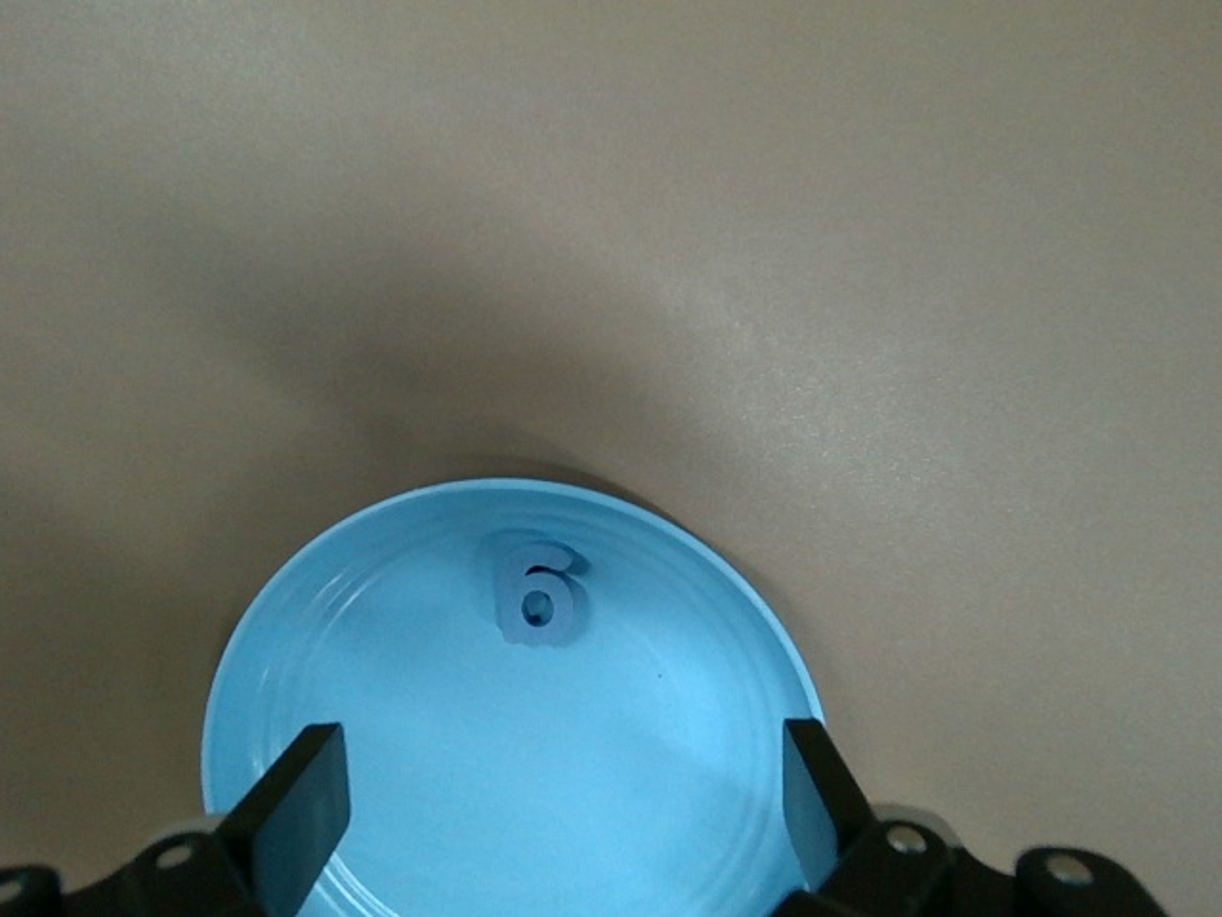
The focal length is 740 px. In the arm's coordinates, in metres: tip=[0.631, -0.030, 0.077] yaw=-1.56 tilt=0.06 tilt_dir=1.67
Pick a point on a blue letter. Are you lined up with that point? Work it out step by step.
Blue letter: at (537, 589)
Spot straight below the gripper: (593, 615)
Gap right in the image ≈ -0.017 m
Gap up in the image ≈ 0.011 m
Image right, in the arm's axes = (cos(yaw), sin(yaw)) = (cos(-1.56), sin(-1.56)) = (0.011, -1.000)
Image up, in the arm's axes = (-sin(yaw), cos(yaw)) = (1.000, 0.011)
Move = gap right × image right + gap up × image up = -0.017 × (0.011, -1.000) + 0.011 × (1.000, 0.011) = (0.011, 0.017) m
Target = tip + move = (0.631, -0.030) + (0.011, 0.017) = (0.642, -0.013) m
Length of the move = √(0.011² + 0.017²) = 0.02025 m
Lined up (within 0.02 m)? 0.02025 ≥ 0.02, so no
